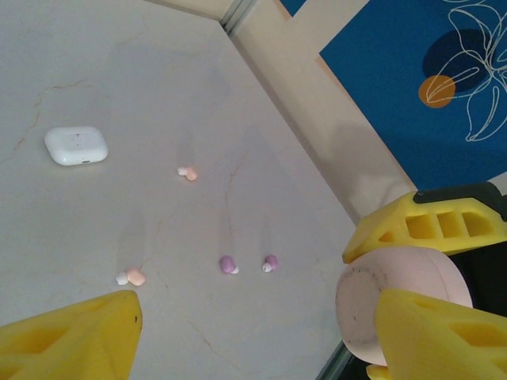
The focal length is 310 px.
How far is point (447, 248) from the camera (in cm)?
12.5
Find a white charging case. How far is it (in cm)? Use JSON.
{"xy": [73, 146], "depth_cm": 33.1}
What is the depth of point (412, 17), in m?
0.588
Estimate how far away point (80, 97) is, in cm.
39.4
